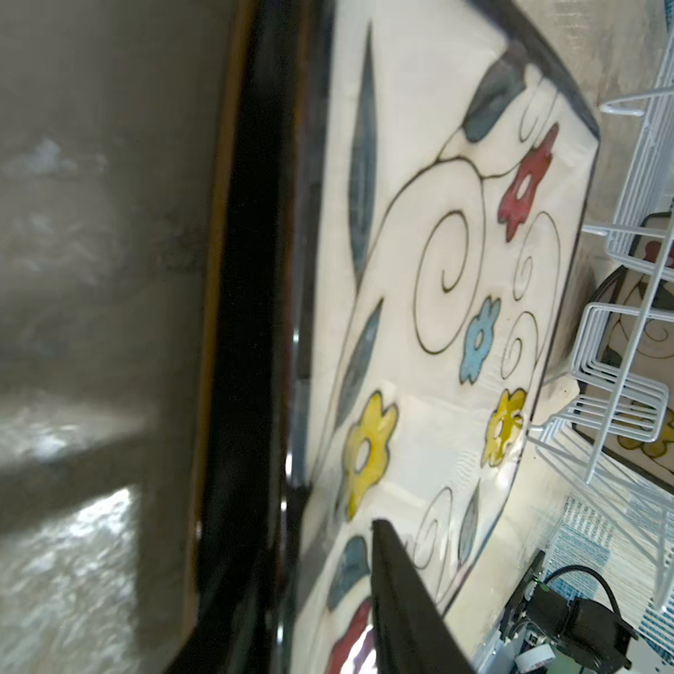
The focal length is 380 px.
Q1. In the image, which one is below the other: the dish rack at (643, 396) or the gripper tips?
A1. the gripper tips

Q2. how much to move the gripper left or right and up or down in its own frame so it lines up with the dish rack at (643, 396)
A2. 292 millimeters right; 117 millimeters down

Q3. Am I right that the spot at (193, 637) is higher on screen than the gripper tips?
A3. no

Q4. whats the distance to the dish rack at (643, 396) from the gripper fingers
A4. approx. 378 millimeters

